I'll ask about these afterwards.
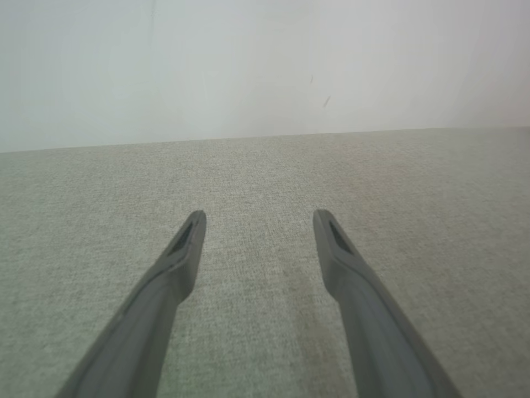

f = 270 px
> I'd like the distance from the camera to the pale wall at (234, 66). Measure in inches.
Its depth is about 16.8 inches.
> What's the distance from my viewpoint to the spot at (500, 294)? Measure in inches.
5.1 inches, roughly.
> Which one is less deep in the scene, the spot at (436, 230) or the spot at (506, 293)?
Closer: the spot at (506, 293)
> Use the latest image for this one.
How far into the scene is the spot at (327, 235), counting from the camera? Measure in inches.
3.6 inches.
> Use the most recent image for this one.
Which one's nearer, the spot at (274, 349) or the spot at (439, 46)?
That's the spot at (274, 349).
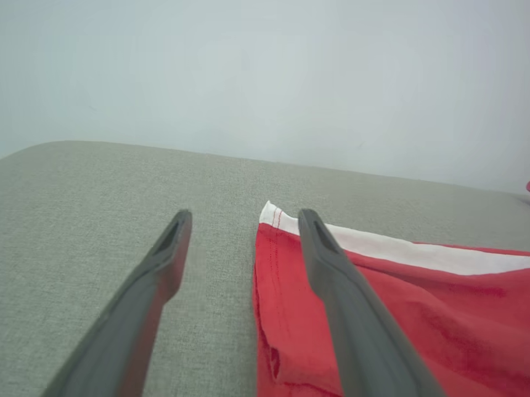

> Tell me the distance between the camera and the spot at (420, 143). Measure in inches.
Roughly 24.6 inches from the viewpoint.
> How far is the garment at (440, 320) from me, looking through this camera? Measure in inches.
Looks like 7.6 inches.
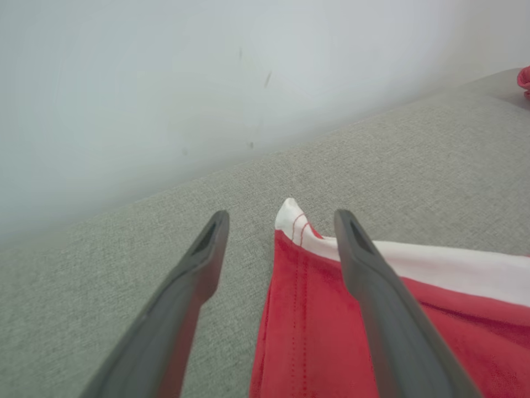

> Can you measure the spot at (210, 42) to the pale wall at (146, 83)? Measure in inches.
It's about 3.1 inches.
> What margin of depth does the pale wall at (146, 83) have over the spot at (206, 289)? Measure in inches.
That's about 7.6 inches.
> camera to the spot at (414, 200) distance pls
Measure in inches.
8.0 inches or so.
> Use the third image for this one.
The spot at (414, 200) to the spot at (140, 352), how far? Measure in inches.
Roughly 8.1 inches.
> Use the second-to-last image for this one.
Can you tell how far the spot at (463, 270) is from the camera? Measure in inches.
The depth is 9.3 inches.
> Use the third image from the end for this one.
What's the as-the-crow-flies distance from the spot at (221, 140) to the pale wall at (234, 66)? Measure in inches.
That's roughly 7.5 inches.
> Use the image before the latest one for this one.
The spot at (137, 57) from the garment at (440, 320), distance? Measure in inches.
roughly 23.5 inches
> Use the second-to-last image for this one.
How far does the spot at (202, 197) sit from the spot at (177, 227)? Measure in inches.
Around 8.7 inches, point to point.
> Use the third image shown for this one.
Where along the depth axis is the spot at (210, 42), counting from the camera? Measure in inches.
Around 11.2 inches.
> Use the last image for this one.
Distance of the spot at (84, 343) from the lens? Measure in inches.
Roughly 5.2 inches.
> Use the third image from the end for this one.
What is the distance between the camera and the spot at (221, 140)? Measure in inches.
It's roughly 11.8 inches from the lens.
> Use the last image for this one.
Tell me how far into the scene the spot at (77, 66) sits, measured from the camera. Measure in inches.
I'd say 9.7 inches.
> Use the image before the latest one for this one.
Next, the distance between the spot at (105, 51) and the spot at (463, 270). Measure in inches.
Approximately 25.1 inches.
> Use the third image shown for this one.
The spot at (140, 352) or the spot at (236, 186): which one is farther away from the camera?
The spot at (236, 186) is farther.
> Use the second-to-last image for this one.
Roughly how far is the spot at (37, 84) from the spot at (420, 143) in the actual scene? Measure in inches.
My estimate is 32.5 inches.
